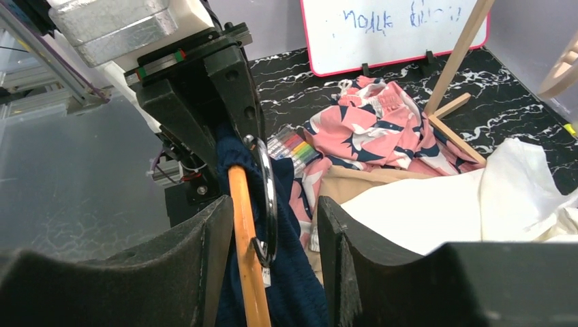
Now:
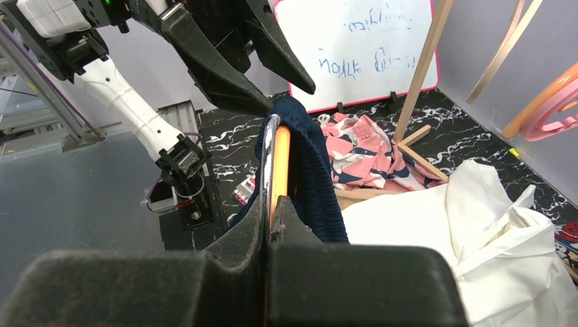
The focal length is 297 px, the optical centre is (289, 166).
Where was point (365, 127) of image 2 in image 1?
[393, 96]
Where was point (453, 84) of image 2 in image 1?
[505, 40]
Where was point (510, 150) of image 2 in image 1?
[565, 126]
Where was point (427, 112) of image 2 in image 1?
[467, 76]
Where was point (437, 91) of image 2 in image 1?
[483, 50]
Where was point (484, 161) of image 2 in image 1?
[531, 138]
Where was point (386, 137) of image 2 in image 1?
[416, 108]
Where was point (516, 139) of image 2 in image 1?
[574, 113]
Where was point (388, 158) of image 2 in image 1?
[417, 134]
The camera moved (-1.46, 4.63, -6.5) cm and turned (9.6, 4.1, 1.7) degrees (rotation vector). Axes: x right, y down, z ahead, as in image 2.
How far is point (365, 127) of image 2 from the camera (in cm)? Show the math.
Match in image 1: (393, 96)
Lens distortion: small
With the camera's turn undone = (393, 96) rotated by (-9.6, -4.1, -1.7) degrees = (366, 145)
Disparity in y = 145 - 127 = 18 px
Pixels from centre = 145 - 166 = -21 px
Depth = (focal length * move down - pixels from centre * move ahead) / disparity = (297 * 4.63 - (-21) * (-6.5)) / 18 = (1375.11 - 136.5) / 18 = 1238.61 / 18 = 68.8 cm
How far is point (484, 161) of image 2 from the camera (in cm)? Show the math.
Match in image 1: (531, 138)
Lens distortion: small
With the camera's turn undone = (531, 138) rotated by (-9.6, -4.1, -1.7) degrees = (497, 182)
Disparity in y = 182 - 161 = 21 px
Pixels from centre = 182 - 166 = 16 px
Depth = (focal length * move down - pixels from centre * move ahead) / disparity = (297 * 4.63 - 16 * (-6.5)) / 21 = (1375.11 - (-104)) / 21 = 1479.11 / 21 = 70.4 cm
